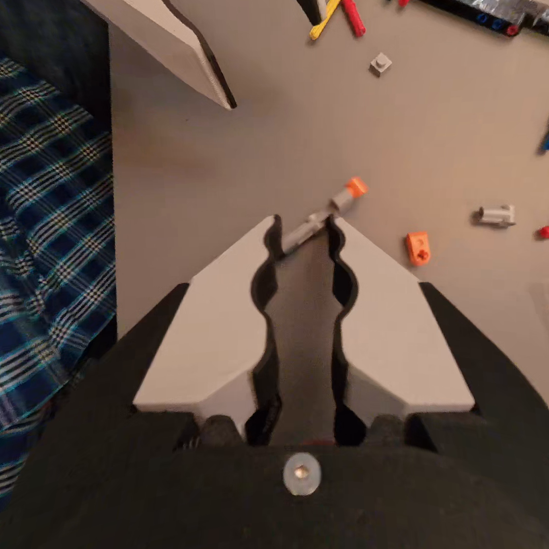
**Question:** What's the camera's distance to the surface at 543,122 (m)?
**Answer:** Looks like 0.140 m.

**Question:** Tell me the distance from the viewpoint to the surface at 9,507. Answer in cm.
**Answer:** It's about 5.6 cm away.

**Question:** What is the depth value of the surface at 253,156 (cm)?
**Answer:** Estimated at 16.5 cm.

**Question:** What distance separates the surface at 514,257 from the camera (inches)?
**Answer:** That's 5.5 in.

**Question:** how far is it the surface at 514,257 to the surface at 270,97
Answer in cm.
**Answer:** I'd say 14.4 cm.

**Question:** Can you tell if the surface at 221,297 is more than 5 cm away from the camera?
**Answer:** Yep.

